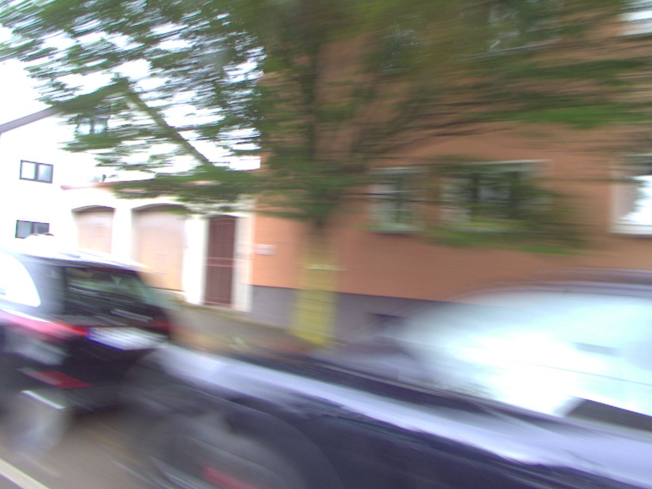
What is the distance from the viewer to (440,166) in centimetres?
520

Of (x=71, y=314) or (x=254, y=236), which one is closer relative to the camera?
(x=71, y=314)

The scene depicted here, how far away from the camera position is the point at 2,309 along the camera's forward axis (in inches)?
134

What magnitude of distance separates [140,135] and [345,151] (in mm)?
3620

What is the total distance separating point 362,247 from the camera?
9031 mm

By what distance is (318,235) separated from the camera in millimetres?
5456

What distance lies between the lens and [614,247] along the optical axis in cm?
724

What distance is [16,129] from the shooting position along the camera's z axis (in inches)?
829

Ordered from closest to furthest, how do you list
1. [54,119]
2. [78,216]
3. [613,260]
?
1. [54,119]
2. [613,260]
3. [78,216]

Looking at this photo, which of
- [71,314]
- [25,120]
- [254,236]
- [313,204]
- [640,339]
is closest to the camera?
[640,339]

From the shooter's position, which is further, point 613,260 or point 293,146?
point 613,260

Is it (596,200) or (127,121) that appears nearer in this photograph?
(127,121)

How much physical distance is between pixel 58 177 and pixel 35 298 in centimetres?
2179

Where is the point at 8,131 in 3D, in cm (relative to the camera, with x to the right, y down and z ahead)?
(-1446, -494, 2086)

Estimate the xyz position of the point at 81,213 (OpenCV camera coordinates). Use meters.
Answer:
(-7.58, -0.93, 14.22)

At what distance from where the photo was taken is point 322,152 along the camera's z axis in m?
5.35

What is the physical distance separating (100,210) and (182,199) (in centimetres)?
777

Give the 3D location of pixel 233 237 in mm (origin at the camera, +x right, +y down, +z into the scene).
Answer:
(-2158, -145, 10710)

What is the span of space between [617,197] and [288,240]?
227 inches

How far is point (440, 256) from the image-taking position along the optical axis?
8.35 m

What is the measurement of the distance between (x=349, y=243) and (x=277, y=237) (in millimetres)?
1673

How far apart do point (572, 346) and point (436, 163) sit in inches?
137

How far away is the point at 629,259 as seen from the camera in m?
7.15
